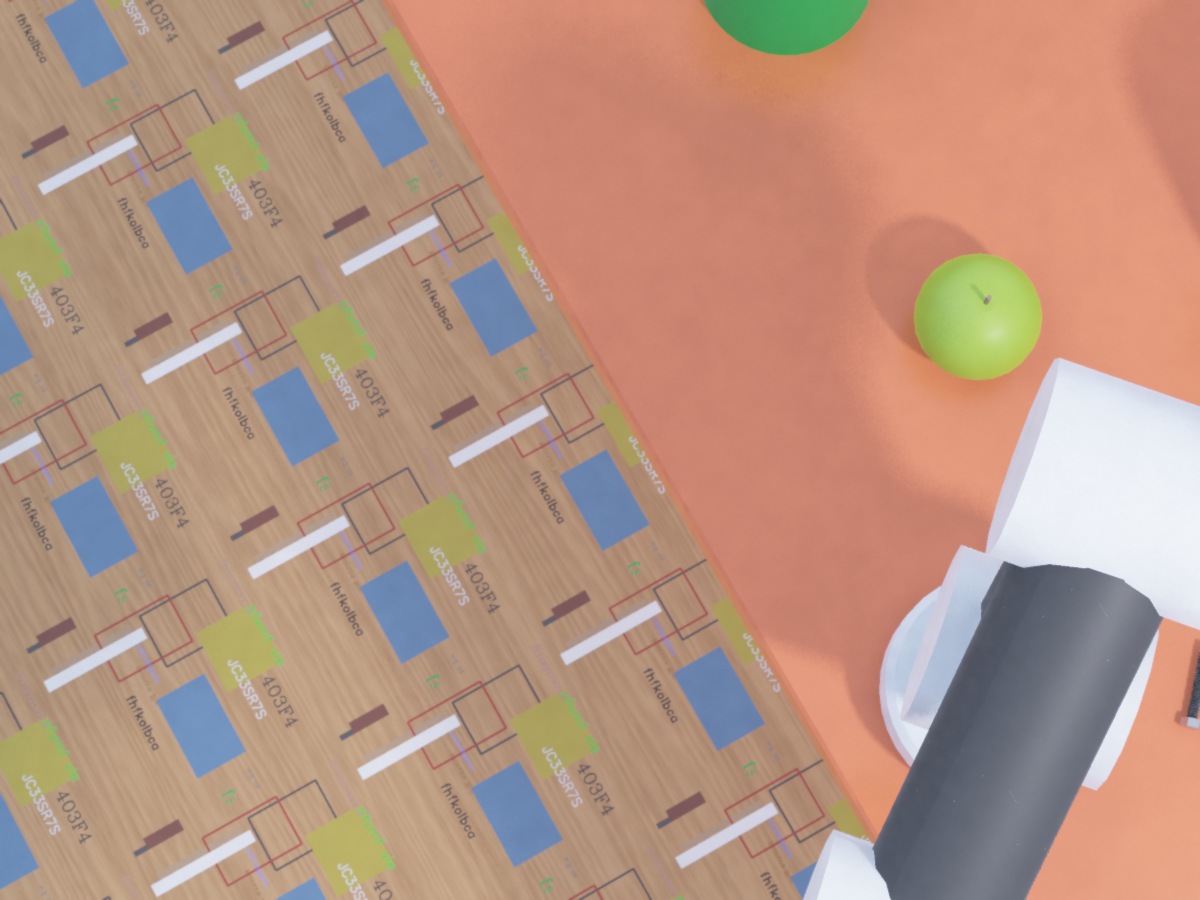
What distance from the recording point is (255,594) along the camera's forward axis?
6.218 feet

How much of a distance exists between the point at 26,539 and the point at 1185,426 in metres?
1.127

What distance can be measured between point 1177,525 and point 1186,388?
1.080 ft

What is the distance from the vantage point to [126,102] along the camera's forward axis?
1.968 m

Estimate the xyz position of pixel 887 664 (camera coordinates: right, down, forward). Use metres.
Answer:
(0.137, 0.102, 1.229)

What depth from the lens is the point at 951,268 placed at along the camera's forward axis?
1.250 m

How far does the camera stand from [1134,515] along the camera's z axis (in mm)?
973

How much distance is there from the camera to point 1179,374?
1287 mm

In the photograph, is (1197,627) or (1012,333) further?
(1012,333)

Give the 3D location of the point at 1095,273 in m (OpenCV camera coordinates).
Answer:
(0.249, -0.089, 1.298)

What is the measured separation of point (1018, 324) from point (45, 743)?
3.015ft

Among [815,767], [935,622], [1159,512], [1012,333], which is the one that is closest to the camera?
[1159,512]

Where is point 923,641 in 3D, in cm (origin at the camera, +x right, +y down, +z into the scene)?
(14.8, 8.7, 117.7)

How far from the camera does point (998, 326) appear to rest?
4.053 ft

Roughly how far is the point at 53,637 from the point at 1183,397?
0.933 m

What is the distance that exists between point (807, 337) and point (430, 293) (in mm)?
690

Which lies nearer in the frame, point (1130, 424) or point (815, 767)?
point (1130, 424)

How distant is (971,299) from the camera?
4.057 feet

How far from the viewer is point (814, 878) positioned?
1.075 m

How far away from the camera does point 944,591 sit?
1.159m

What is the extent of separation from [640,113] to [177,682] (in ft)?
2.430

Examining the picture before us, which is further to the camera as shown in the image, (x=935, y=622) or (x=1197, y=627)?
(x=935, y=622)

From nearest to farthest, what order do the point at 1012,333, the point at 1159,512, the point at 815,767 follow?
the point at 1159,512 < the point at 1012,333 < the point at 815,767
